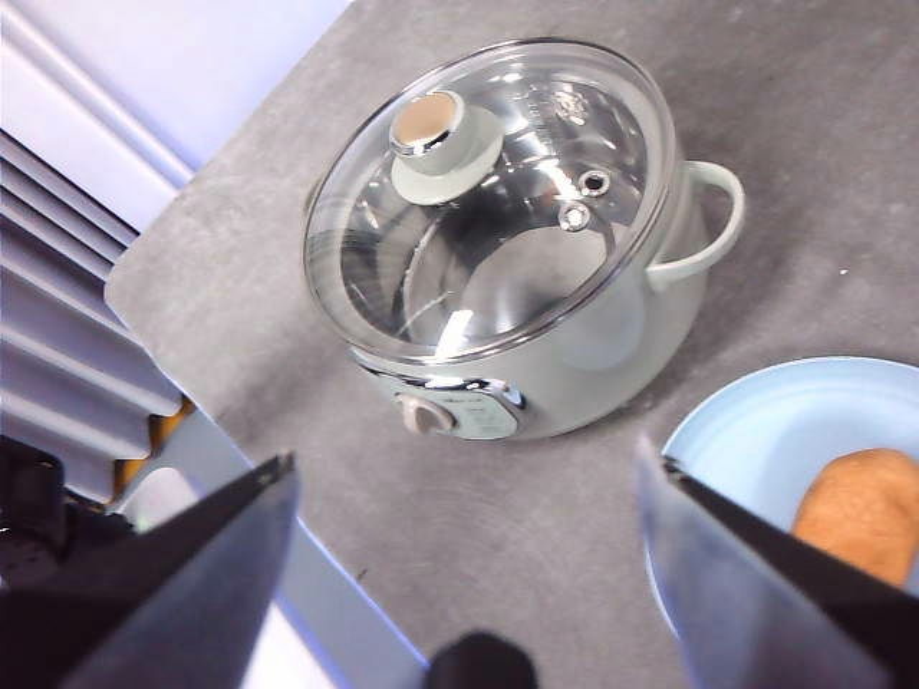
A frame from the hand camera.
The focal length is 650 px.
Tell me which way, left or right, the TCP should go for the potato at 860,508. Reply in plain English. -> For the potato at 860,508, it's right.
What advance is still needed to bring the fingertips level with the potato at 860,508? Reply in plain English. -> Still 5.3 in.
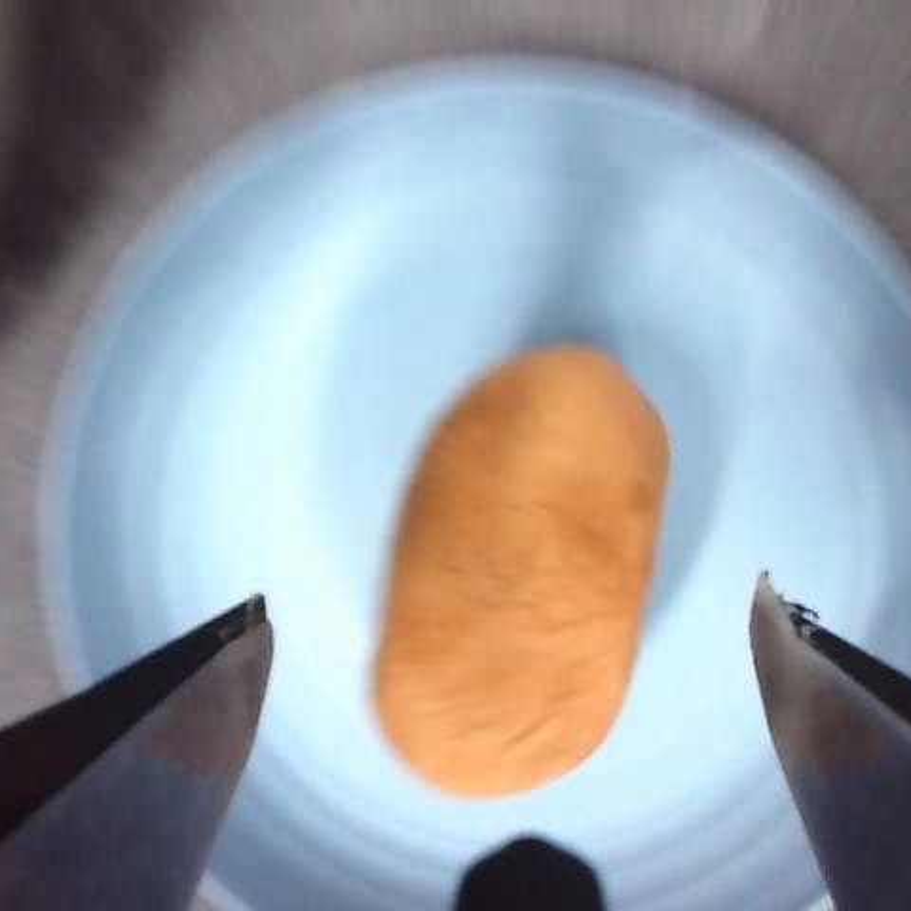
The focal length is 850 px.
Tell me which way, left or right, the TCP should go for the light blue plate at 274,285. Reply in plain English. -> For the light blue plate, it's left.
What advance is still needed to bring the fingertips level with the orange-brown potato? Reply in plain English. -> Still 0.7 in.
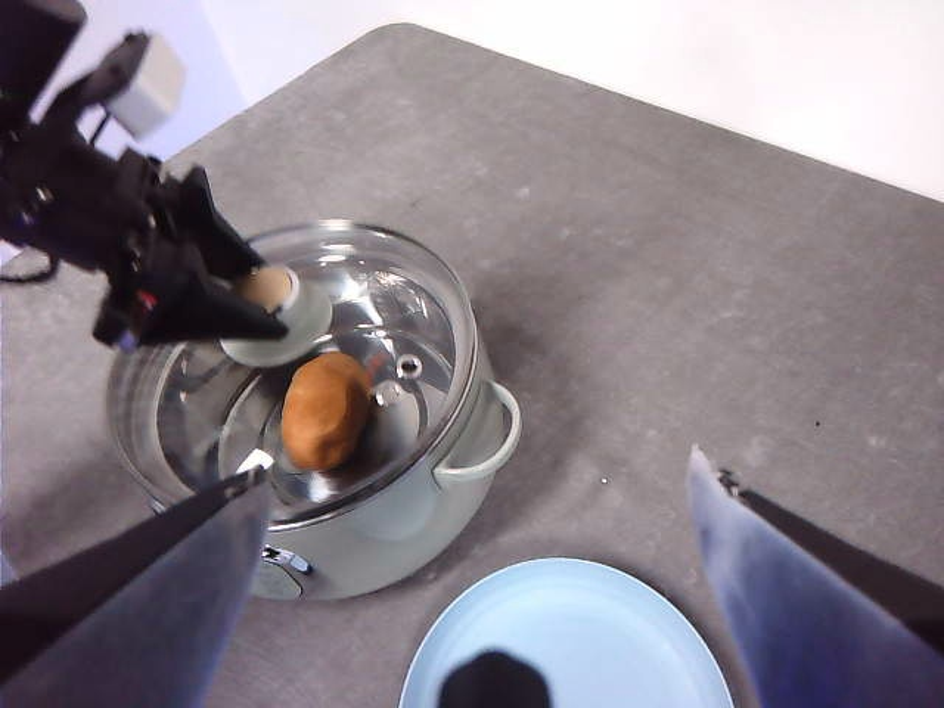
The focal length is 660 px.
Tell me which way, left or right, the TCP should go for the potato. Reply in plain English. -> For the potato, it's left.
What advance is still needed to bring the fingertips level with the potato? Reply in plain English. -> Still 11.7 in.
